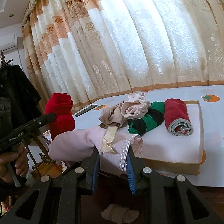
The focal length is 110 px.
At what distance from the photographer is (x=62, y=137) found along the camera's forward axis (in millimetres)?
136

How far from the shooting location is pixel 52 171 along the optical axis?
1.29 metres

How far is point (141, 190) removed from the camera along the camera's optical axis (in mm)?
61

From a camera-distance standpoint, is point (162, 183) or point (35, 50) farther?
point (35, 50)

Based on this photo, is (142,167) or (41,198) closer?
(41,198)

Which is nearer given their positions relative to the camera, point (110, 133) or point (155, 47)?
point (110, 133)

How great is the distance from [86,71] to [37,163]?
1.40 m

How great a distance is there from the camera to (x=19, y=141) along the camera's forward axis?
0.15 metres

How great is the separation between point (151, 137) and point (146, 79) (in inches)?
19.66

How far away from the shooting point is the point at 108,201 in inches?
10.53

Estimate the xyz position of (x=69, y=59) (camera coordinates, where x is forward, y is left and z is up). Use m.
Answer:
(0.904, 0.380, 0.479)

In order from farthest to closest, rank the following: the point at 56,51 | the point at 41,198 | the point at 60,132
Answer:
the point at 56,51
the point at 60,132
the point at 41,198

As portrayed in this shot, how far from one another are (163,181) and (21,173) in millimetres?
289

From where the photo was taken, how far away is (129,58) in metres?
0.65

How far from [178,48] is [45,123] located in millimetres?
645

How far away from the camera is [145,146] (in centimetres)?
24.7

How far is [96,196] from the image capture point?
0.980 feet

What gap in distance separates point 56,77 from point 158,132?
4.077 feet

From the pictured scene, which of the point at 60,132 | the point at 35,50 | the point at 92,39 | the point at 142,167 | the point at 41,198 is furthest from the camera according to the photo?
the point at 35,50

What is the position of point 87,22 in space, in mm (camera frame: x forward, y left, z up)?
(650, 183, 679)

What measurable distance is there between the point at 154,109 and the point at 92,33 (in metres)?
0.72

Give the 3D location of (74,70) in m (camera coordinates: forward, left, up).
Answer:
(0.945, 0.332, 0.372)

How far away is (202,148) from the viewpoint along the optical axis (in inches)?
5.48
